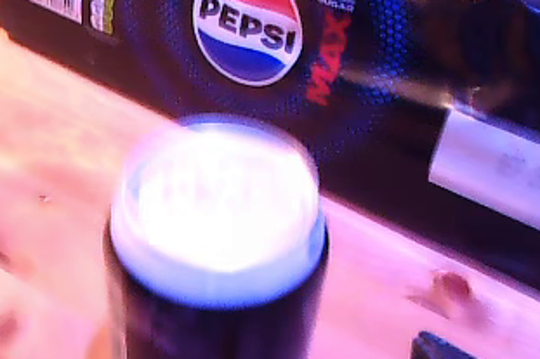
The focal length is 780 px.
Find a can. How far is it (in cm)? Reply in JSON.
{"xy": [216, 248], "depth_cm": 19.9}
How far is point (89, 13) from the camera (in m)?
0.422
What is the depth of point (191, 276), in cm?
19.9
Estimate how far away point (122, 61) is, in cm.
42.6
